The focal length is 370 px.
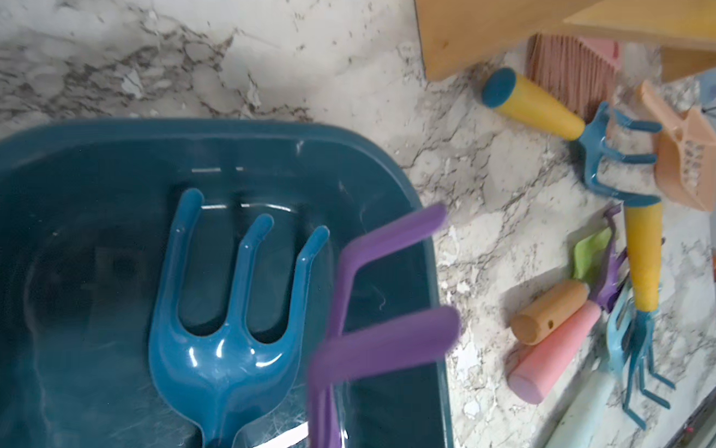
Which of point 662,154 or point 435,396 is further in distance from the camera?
point 662,154

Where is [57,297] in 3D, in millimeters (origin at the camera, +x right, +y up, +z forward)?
(-119, -27, 128)

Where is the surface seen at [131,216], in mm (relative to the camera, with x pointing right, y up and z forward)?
(-97, 3, 146)

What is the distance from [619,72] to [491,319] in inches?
10.89

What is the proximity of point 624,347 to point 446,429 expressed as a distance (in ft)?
1.054

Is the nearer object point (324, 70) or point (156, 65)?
point (156, 65)

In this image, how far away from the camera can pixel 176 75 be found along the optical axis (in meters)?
0.165

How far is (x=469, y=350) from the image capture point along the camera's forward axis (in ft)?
0.882

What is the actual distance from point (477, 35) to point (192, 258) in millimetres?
193

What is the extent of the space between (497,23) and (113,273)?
0.738 feet

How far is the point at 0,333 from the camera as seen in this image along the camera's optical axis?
4.35 inches

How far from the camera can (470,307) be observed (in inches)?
10.71

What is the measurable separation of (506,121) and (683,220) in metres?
0.347

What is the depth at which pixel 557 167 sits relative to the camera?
13.49 inches

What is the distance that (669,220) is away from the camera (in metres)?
0.477

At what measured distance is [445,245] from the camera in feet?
0.854

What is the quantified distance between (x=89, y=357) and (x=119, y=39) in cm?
12.6

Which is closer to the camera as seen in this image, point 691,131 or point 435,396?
point 435,396

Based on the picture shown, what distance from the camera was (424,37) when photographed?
9.93 inches

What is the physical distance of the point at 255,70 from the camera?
0.188 m

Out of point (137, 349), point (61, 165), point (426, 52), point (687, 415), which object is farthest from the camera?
point (687, 415)

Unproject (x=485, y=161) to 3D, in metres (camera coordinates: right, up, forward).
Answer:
(0.090, 0.040, 0.288)

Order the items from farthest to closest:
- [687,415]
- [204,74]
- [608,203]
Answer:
[687,415] → [608,203] → [204,74]
